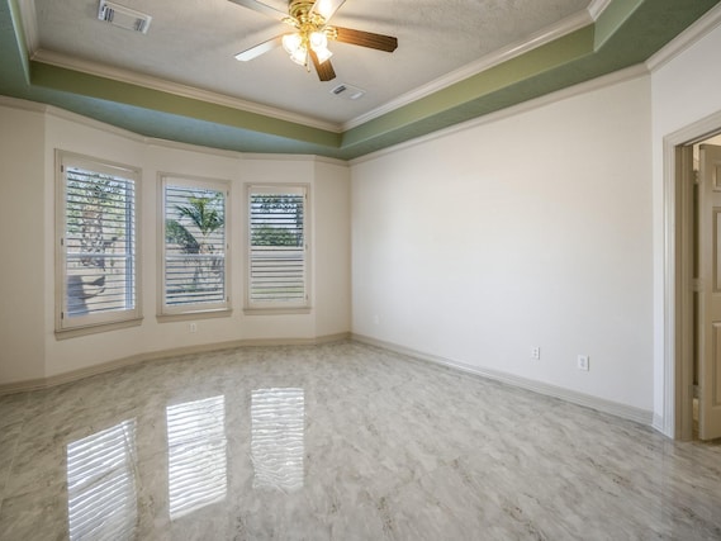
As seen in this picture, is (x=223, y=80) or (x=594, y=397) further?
(x=223, y=80)

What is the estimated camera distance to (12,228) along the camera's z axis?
344cm

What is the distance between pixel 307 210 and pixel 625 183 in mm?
3903

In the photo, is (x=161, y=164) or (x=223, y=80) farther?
(x=161, y=164)

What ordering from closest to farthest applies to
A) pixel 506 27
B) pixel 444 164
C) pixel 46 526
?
pixel 46 526 < pixel 506 27 < pixel 444 164

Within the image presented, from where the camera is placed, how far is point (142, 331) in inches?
178

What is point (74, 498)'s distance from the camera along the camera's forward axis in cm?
196

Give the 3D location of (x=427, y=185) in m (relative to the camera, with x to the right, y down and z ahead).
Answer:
(0.86, -1.08, 4.60)

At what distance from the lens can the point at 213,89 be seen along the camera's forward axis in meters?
3.91

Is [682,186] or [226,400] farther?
[226,400]

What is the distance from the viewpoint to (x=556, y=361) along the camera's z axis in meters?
3.39

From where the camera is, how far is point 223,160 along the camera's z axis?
16.8ft

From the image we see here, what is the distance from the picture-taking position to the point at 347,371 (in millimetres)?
4202

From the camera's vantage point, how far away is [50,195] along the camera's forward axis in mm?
3614

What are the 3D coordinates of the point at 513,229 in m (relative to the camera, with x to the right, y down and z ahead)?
(1.58, -0.42, 3.71)

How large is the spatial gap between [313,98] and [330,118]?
2.16 feet

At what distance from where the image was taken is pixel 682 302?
2.59 metres

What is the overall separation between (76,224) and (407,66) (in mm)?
3851

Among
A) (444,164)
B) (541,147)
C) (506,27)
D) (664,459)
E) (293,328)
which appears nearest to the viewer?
(664,459)

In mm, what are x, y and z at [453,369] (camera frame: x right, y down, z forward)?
(1093, 1171, 4260)

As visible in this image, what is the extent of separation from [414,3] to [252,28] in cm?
129

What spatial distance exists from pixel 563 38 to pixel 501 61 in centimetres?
52

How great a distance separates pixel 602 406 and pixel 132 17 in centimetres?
488
